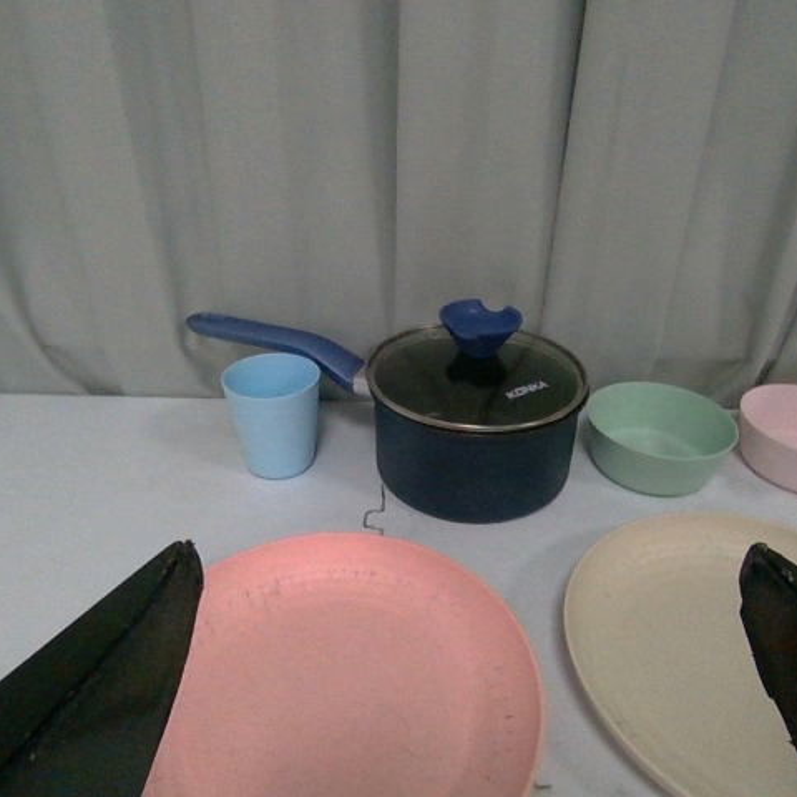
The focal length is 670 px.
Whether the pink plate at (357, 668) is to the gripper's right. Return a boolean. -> False
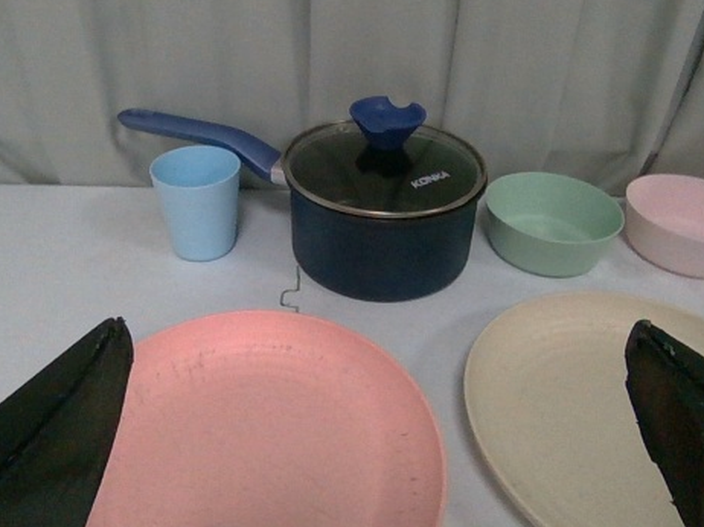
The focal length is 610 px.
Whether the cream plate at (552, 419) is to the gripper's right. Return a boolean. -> True
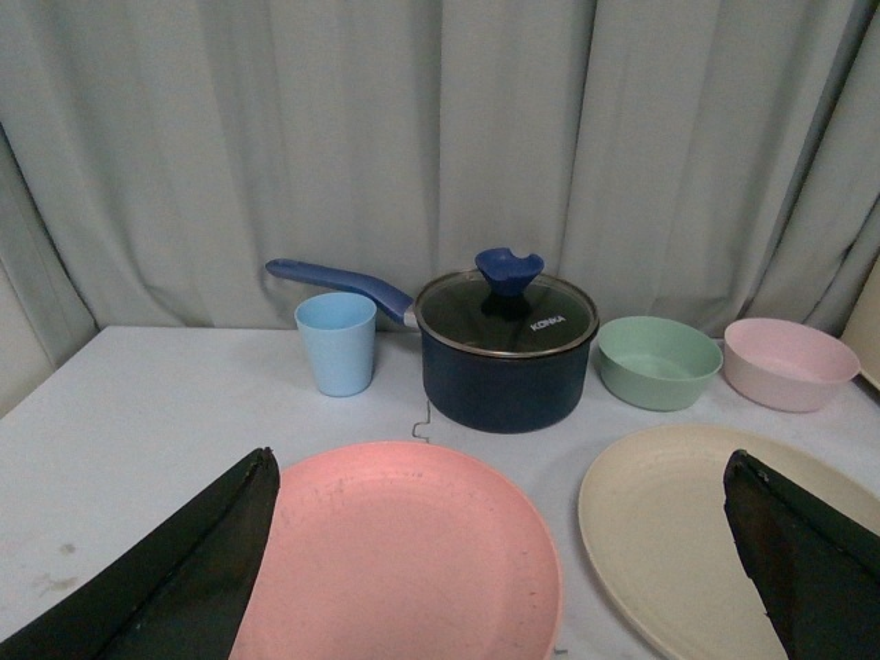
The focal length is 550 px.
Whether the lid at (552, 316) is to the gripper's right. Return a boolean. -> True
